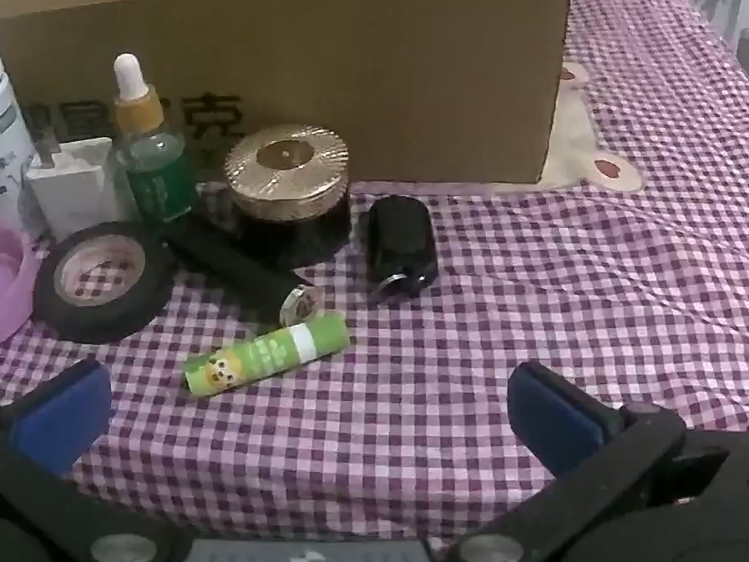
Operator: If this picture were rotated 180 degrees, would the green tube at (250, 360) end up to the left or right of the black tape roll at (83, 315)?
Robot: left
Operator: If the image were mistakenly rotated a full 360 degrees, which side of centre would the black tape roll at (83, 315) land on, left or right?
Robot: left
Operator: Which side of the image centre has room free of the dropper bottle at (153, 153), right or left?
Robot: right
